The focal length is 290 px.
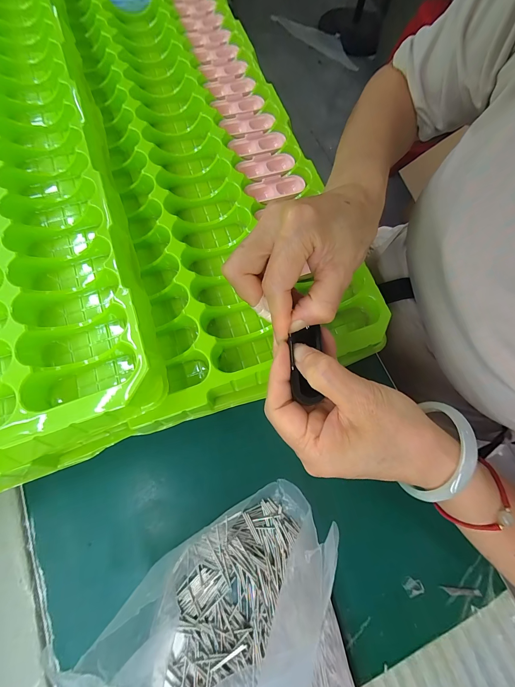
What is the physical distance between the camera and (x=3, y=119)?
10.28 inches

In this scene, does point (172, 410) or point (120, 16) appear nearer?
point (172, 410)

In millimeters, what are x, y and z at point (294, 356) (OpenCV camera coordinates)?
(24, 7, 186)

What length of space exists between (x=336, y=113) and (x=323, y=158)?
0.240 meters

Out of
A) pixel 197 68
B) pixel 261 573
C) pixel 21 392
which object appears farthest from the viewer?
pixel 197 68

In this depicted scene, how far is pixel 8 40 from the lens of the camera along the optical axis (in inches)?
11.84

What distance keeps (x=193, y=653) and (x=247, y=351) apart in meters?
0.201

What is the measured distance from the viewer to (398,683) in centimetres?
19.8

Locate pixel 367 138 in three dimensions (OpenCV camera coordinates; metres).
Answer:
(0.092, -0.171, 0.229)

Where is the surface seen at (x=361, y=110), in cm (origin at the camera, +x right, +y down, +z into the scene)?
(9.7, -21.6, 25.5)

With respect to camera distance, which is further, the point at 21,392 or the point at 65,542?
the point at 65,542

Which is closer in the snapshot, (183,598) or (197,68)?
(183,598)

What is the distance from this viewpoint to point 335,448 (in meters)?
0.165

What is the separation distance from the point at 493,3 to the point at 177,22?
13.42 inches

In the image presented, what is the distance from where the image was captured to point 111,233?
0.750 ft

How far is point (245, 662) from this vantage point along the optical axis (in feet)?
0.635

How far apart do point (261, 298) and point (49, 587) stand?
0.235 meters

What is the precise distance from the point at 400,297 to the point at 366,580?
9.88 inches

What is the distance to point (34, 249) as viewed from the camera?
0.826 feet

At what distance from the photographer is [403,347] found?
0.312 m

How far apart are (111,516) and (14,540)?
63 millimetres

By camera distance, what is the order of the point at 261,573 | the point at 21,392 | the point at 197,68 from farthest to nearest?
1. the point at 197,68
2. the point at 261,573
3. the point at 21,392

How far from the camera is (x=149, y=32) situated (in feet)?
1.151
